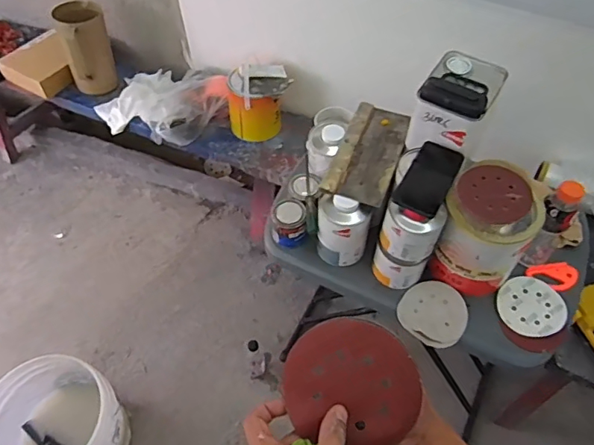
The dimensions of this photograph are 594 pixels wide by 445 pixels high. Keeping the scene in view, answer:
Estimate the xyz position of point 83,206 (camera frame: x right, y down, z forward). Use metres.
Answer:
(-0.848, -0.064, 2.001)

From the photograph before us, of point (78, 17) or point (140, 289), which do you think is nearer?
point (78, 17)

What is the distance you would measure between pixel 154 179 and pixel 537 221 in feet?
5.069

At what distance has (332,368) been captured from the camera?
0.449 metres

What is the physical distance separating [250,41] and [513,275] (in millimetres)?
1128

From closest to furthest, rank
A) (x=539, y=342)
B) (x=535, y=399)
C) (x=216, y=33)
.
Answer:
1. (x=539, y=342)
2. (x=535, y=399)
3. (x=216, y=33)

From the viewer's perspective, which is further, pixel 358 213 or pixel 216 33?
pixel 216 33

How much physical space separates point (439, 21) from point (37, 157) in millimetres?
1707

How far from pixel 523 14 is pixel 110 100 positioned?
4.241 ft

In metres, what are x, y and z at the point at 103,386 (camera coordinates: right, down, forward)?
(-0.498, 0.421, 1.294)

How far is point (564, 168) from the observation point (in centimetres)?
124.7

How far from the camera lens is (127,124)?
165.7 cm

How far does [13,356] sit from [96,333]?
0.278 m

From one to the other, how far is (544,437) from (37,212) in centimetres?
194.8

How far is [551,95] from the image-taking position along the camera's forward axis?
50.28 inches

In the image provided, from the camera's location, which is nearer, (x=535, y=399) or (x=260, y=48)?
(x=535, y=399)

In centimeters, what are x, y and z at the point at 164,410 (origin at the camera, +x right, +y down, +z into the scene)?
(-40.3, 57.1, 152.8)

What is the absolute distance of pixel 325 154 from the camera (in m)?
1.024

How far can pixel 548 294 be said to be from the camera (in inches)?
37.99

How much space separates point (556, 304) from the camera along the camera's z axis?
0.959 meters

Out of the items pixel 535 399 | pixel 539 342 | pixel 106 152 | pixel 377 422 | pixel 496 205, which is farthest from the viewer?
pixel 106 152

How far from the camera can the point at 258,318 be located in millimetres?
1700

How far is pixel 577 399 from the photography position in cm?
153.8
